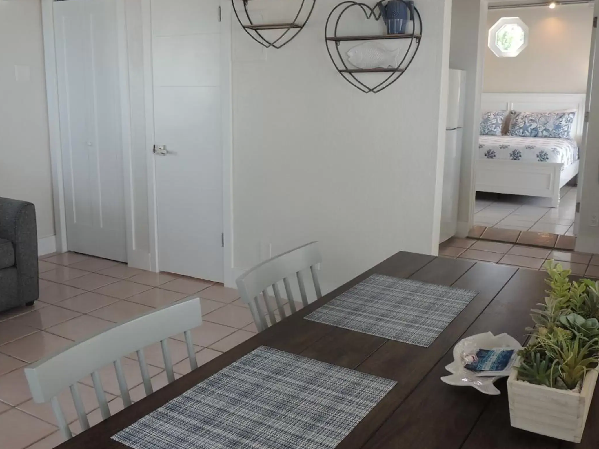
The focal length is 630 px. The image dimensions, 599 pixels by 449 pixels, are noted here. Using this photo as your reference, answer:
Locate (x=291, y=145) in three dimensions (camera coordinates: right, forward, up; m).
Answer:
(-0.05, 3.87, 0.49)

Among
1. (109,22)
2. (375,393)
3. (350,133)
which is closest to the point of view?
(375,393)

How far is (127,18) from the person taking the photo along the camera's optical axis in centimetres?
435

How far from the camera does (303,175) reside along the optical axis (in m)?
3.87

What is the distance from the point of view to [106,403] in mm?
1387

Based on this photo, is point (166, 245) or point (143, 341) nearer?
point (143, 341)

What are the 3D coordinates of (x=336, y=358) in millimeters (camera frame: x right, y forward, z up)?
(87, 1534, -321)

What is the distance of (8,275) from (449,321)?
289 cm

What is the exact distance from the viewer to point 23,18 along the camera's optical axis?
4618mm

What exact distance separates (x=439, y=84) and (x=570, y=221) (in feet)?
11.6

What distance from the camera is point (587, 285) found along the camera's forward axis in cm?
143

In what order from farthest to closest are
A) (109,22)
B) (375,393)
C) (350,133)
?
1. (109,22)
2. (350,133)
3. (375,393)

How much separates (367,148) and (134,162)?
185 cm

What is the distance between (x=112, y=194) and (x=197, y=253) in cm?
89

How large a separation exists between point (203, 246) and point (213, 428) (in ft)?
10.5

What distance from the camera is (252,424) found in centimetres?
123

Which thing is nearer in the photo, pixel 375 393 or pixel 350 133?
pixel 375 393

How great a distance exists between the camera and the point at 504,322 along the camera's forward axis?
5.77ft

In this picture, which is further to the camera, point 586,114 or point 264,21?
point 586,114

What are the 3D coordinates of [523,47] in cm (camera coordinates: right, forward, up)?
(308, 880, 245)

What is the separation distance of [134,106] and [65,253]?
1.47 meters

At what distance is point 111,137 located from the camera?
4654mm

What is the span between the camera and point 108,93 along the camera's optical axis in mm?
4587
